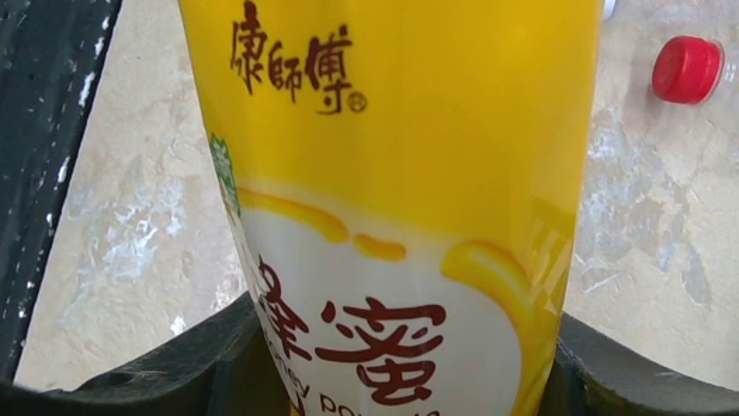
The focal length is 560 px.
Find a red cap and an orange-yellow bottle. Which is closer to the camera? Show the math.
Red cap: at (689, 63), depth ≈ 25.7 cm
Orange-yellow bottle: at (391, 21), depth ≈ 5.1 cm
Compare the depths: 5.1 < 25.7
Answer: orange-yellow bottle
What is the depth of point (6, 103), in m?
0.276
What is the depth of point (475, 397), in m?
0.080
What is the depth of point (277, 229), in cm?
6.5
